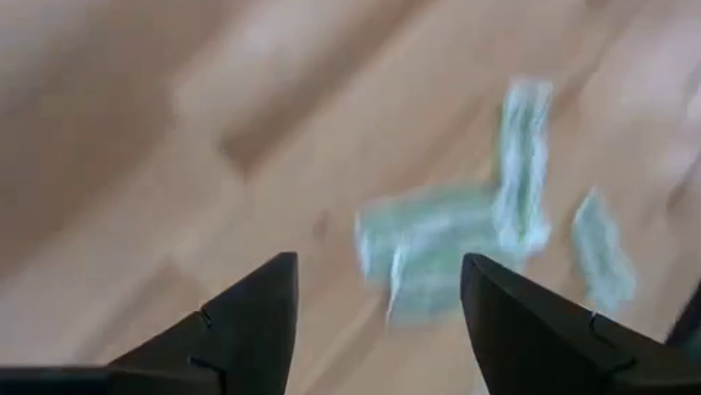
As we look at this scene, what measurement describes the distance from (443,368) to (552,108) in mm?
159

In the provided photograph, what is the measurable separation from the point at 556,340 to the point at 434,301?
0.18 m

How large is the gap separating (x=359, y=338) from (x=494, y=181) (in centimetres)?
11.0

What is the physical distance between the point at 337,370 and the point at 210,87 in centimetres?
14.0

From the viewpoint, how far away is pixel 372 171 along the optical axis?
211mm

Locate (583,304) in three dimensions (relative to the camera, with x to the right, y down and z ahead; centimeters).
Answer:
(15.6, 7.2, 31.0)

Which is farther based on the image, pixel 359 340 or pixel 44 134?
pixel 359 340

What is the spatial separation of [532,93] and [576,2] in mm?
61

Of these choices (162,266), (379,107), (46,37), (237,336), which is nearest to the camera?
(237,336)

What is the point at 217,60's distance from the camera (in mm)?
170

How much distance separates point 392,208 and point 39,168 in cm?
14.3

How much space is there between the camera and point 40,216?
5.87 inches

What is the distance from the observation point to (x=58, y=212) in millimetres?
152

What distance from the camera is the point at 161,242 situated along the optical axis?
170mm

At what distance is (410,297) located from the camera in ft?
0.76

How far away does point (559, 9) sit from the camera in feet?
0.84

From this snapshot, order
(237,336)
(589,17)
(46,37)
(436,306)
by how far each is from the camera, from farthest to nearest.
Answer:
(589,17), (436,306), (46,37), (237,336)

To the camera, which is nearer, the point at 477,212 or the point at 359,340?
the point at 359,340

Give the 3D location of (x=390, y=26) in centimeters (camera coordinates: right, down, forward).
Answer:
(1.8, -7.6, 20.5)

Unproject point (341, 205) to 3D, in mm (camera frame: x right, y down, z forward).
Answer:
(-4, 3, 206)

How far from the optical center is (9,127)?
0.14m

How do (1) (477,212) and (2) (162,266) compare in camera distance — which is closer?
(2) (162,266)

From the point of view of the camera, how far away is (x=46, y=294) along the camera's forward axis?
0.503 ft
